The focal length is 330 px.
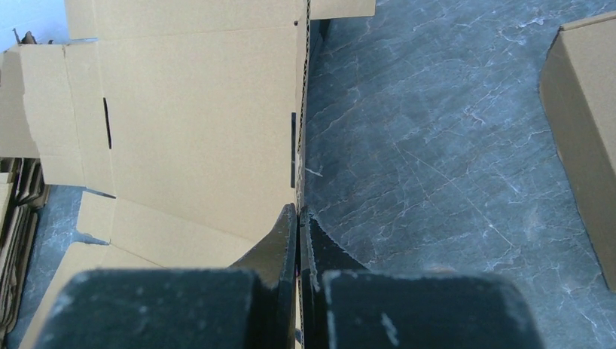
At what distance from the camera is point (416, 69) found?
1.071 feet

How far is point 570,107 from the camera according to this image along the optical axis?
23.1cm

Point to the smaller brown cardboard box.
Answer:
(587, 120)

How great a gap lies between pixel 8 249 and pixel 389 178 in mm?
488

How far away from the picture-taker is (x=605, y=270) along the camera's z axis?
212mm

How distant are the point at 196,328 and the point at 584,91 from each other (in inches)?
10.83

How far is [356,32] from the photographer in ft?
1.23

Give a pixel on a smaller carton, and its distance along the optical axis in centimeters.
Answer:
(587, 143), 21.5 centimeters

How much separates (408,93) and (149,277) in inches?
12.63

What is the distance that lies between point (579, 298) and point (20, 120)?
0.68 meters

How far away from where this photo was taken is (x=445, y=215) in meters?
0.27

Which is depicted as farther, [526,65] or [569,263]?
[526,65]

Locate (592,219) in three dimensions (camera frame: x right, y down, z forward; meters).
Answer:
(0.191, 0.030, 0.220)

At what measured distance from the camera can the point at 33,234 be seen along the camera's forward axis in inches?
18.08

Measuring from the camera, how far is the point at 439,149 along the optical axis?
287 mm

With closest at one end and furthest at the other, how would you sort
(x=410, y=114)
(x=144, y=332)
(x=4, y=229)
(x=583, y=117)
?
(x=144, y=332), (x=583, y=117), (x=410, y=114), (x=4, y=229)

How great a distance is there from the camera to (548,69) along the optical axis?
257 mm

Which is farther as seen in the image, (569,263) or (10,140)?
(10,140)

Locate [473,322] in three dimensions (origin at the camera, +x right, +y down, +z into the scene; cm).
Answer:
(1.6, 1.4, 3.1)
